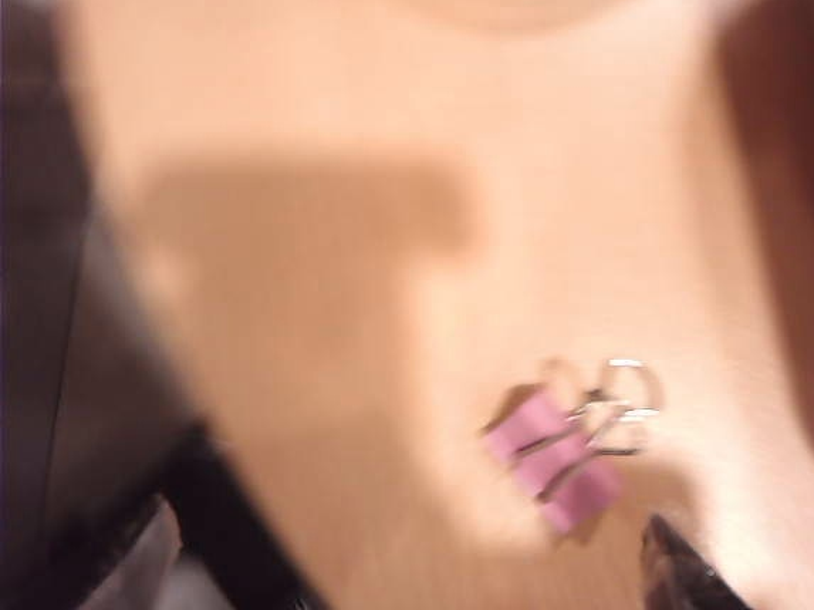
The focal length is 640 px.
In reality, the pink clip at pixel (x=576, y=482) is 17 millimetres wide.
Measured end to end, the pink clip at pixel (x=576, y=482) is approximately 27 millimetres.
